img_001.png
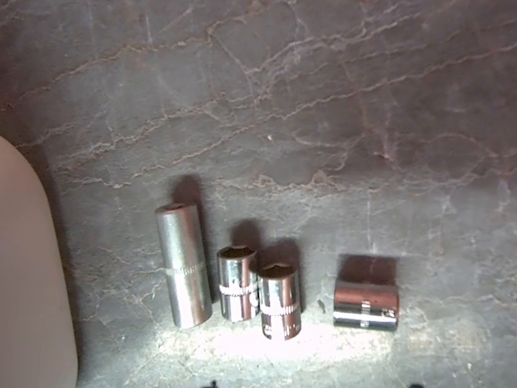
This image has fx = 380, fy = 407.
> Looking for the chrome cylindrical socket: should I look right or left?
Left.
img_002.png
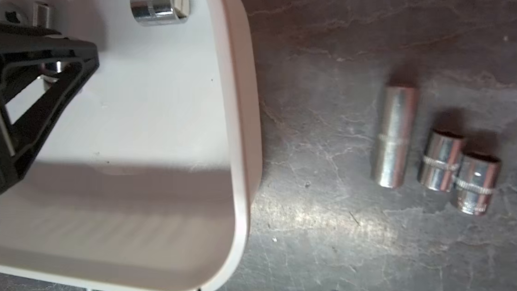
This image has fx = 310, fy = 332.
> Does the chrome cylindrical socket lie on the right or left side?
Right.
